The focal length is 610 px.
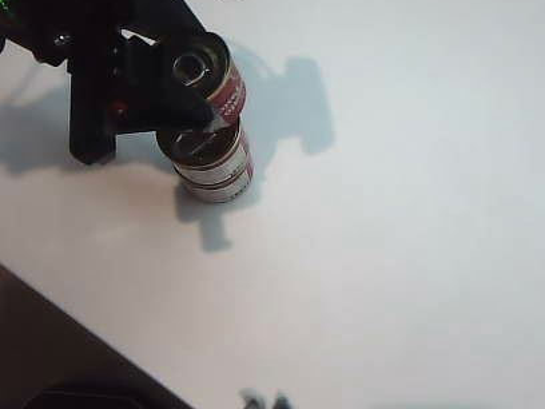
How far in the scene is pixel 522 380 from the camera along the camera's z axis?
39.4 cm

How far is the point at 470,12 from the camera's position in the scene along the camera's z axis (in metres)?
0.49

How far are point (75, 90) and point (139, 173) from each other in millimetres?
187

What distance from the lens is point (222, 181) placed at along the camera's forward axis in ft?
1.35

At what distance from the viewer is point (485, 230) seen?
1.410ft

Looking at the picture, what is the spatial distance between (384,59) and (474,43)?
77mm

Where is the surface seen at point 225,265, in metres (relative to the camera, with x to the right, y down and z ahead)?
(-0.033, 0.043, 0.435)

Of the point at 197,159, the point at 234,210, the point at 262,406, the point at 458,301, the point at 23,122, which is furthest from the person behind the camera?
the point at 23,122

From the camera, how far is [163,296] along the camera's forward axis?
43.1 centimetres

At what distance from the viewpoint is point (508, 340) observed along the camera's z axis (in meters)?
0.40

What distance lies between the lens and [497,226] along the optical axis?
16.92 inches

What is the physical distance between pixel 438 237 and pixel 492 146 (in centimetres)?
8.6

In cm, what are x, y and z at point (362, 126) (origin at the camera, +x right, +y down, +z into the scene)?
(7.0, -6.1, 46.5)

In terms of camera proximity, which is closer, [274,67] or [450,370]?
[450,370]

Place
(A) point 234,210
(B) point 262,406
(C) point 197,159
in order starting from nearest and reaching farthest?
(B) point 262,406 < (C) point 197,159 < (A) point 234,210

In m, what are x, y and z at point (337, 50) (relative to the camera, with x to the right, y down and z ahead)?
(0.053, -0.127, 0.490)

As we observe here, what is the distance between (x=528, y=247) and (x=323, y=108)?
184 millimetres

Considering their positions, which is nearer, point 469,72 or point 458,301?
point 458,301

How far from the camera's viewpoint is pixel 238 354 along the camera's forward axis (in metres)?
0.41

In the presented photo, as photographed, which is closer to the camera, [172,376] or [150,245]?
[172,376]

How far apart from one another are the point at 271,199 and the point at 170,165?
8.2cm

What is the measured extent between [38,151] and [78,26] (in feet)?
0.72

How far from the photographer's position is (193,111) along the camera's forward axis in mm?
329
